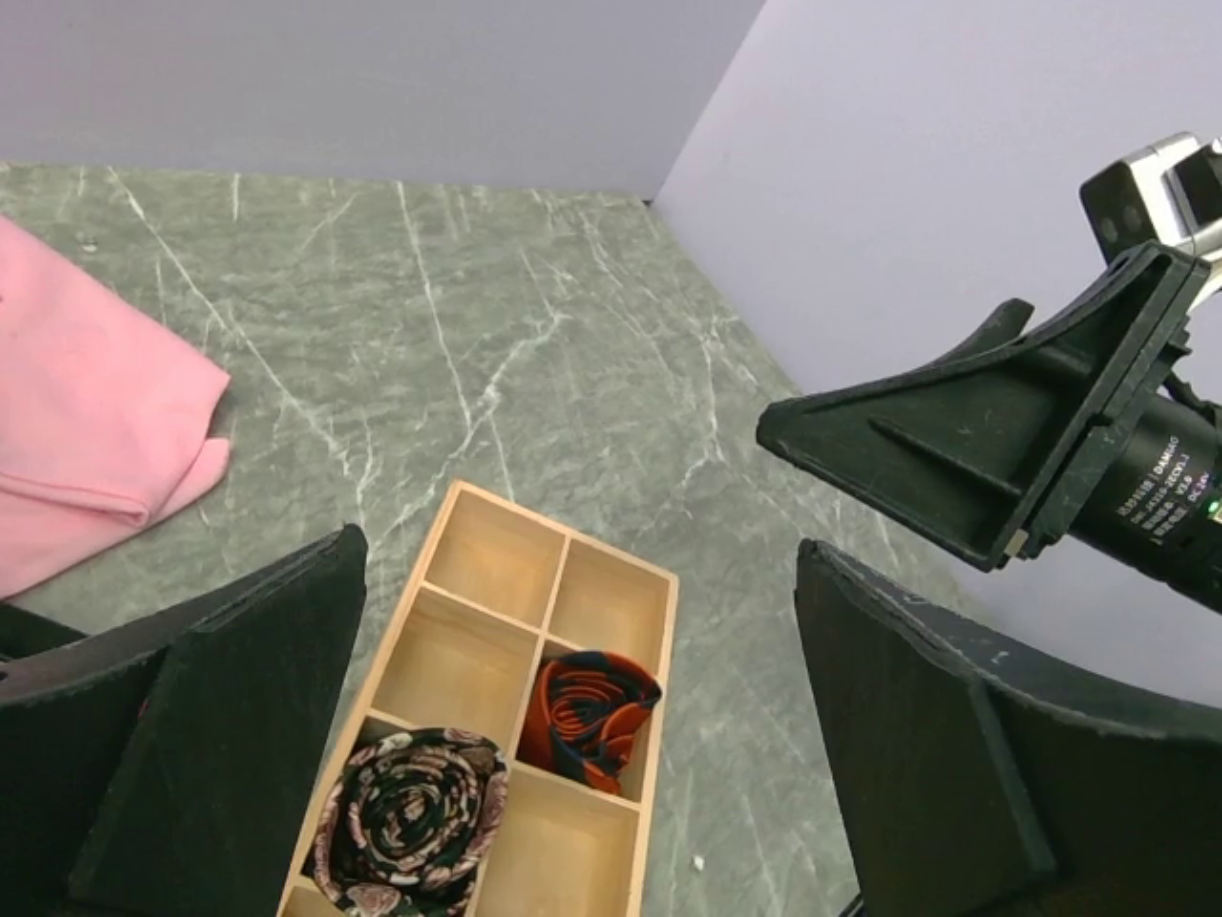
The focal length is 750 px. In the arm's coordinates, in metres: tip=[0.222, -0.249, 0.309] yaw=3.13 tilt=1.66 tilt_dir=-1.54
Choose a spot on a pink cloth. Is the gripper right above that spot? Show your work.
Pink cloth: pixel (107, 400)
Spot straight below the gripper: (334, 867)
Offset right in the image ≈ -0.182 m
Offset up in the image ≈ 0.230 m
Image right, in the arm's axes = (cos(yaw), sin(yaw)) = (cos(3.13), sin(3.13)) = (-1.000, 0.012)
Image up, in the arm's axes = (-sin(yaw), cos(yaw)) = (-0.012, -1.000)
Move = offset right × image right + offset up × image up = -0.182 × (-1.000, 0.012) + 0.230 × (-0.012, -1.000) = (0.179, -0.232) m
Target = tip + move = (0.222, -0.249) + (0.179, -0.232) = (0.401, -0.481) m
Length of the move = √(0.179² + (-0.232)²) = 0.293 m
Lined up (within 0.02 m)? 0.293 ≥ 0.02, so no
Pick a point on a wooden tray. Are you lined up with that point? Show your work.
Wooden tray: pixel (510, 591)
Spot straight below the gripper: (334, 867)
Offset right in the image ≈ 0.076 m
Offset up in the image ≈ 0.191 m
Image right, in the arm's axes = (cos(yaw), sin(yaw)) = (cos(3.13), sin(3.13)) = (-1.000, 0.012)
Image up, in the arm's axes = (-sin(yaw), cos(yaw)) = (-0.012, -1.000)
Move = offset right × image right + offset up × image up = 0.076 × (-1.000, 0.012) + 0.191 × (-0.012, -1.000) = (-0.078, -0.190) m
Target = tip + move = (0.222, -0.249) + (-0.078, -0.190) = (0.144, -0.439) m
Length of the move = √((-0.078)² + (-0.190)²) = 0.205 m
Lined up (within 0.02 m)? 0.205 ≥ 0.02, so no
